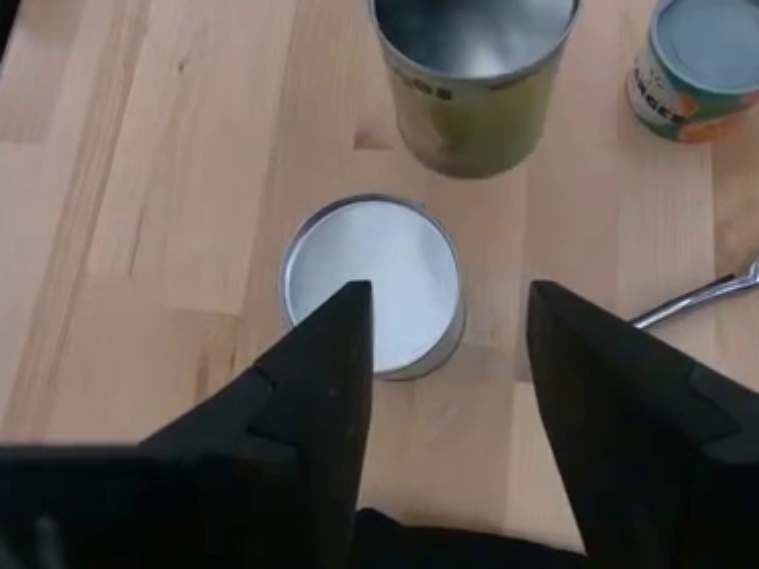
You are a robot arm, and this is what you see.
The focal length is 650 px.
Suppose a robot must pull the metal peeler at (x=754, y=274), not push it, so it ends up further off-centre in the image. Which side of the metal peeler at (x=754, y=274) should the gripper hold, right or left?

right

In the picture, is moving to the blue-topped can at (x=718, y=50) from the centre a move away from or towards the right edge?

towards

